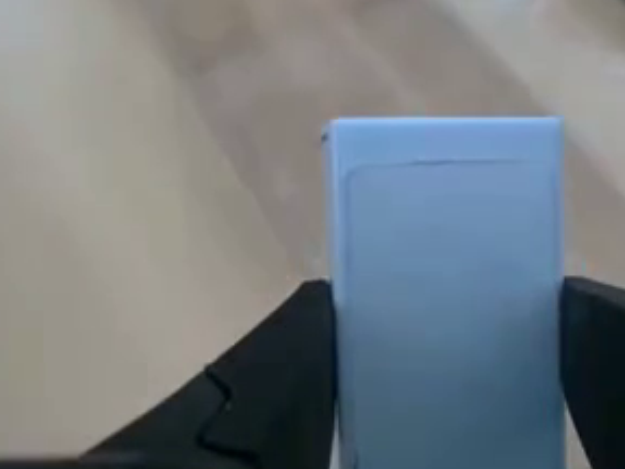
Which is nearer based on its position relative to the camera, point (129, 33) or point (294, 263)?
point (294, 263)

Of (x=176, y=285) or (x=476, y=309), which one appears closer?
(x=476, y=309)

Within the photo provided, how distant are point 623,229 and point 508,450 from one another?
0.232 m

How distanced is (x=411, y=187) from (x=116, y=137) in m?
0.240

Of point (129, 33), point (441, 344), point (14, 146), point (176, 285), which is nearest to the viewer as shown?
point (441, 344)

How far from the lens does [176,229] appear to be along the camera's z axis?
11.48 inches

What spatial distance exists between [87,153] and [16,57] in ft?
0.217

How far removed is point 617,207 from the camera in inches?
12.03

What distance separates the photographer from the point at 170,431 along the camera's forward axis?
0.209 ft

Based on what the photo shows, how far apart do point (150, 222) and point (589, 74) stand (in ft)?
0.739

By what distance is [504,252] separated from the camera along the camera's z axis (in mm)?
97

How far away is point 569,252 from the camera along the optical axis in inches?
11.52

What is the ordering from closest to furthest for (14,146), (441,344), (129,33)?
(441,344), (14,146), (129,33)

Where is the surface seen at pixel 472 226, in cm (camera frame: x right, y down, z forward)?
(2.2, -0.1, 9.7)

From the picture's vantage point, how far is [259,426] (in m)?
0.064

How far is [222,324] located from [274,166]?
75 mm

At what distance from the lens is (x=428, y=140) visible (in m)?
0.096

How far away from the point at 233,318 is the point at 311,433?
195 mm

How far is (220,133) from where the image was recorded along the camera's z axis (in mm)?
316

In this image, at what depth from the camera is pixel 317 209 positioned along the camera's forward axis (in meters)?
0.299

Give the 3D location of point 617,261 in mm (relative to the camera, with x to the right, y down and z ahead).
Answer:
(131, 12, 292)

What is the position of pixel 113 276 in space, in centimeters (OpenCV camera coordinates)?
(-7.5, 1.6, 28.1)

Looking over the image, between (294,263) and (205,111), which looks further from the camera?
(205,111)
